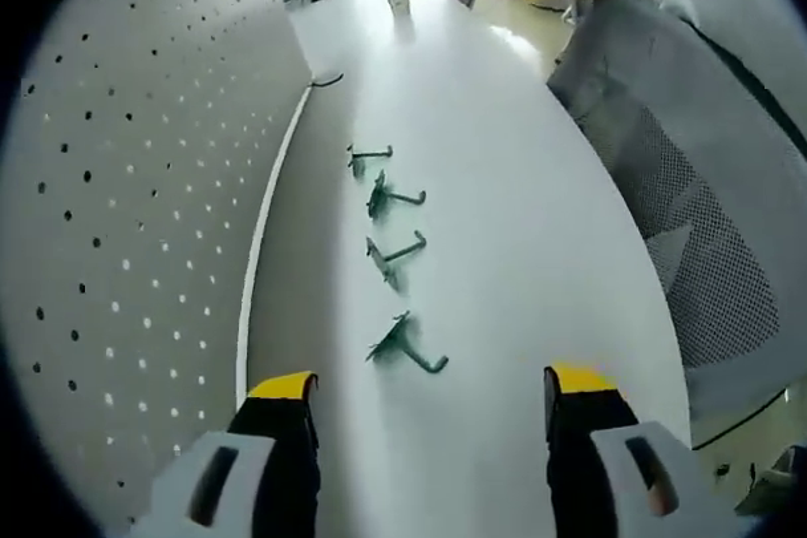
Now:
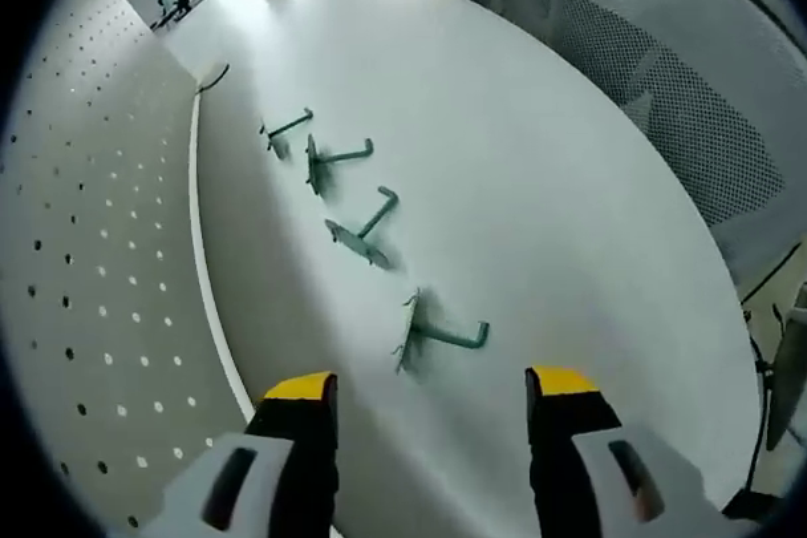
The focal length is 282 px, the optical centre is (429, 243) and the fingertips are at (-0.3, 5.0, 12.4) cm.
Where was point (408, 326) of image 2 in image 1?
[387, 333]
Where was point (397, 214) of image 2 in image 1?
[420, 254]
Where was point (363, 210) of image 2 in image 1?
[397, 242]
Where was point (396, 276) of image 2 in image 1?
[398, 297]
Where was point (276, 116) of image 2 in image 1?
[365, 141]
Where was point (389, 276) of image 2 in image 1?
[394, 295]
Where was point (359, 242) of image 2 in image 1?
[383, 263]
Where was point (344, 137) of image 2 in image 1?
[407, 181]
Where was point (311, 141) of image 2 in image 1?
[382, 175]
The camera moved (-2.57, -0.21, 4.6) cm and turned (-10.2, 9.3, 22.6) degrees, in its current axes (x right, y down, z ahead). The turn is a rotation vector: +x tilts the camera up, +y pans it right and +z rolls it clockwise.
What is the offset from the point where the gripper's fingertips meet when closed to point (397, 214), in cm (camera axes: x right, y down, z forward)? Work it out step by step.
In image 1: (420, 254)
Lens distortion: small
With the camera's turn undone = (420, 254) rotated by (10.2, -9.3, -22.6) degrees = (369, 216)
Disparity in x = 369 - 397 = -28 px
Pixels from centre = 369 - 429 = -60 px
Depth = (focal length * move right - pixels from centre * move ahead) / disparity = (282 * (-2.57) - (-60) * 4.6) / (-28) = (-724.74 - (-276)) / (-28) = -448.74 / (-28) = 16.0 cm
Right of the camera = (x - centre x) * depth / focal length = (397 - 429) * 16.0 / 282 = -1.8 cm
Down from the camera = (y - centre y) * depth / focal length = (214 - 243) * 16.0 / 282 = -1.6 cm
Offset = (right, down, depth) - fingertips = (-1.8, -1.6, 16.0) - (-0.3, 5.0, 12.4) = (-1.5, -6.6, 3.6) cm
Would closing now pinch that exact spot? no
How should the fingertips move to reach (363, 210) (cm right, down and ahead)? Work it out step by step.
In image 1: (397, 242)
Lens distortion: too large to triangulate
Estimated depth: about 17.0 cm
Right of the camera = (x - centre x) * depth / focal length = (363 - 429) * 17.0 / 282 = -4.0 cm
Down from the camera = (y - centre y) * depth / focal length = (210 - 243) * 17.0 / 282 = -2.0 cm
Offset = (right, down, depth) - fingertips = (-4.0, -2.0, 17.0) - (-0.3, 5.0, 12.4) = (-3.7, -7.0, 4.6) cm
Would closing now pinch that exact spot? no
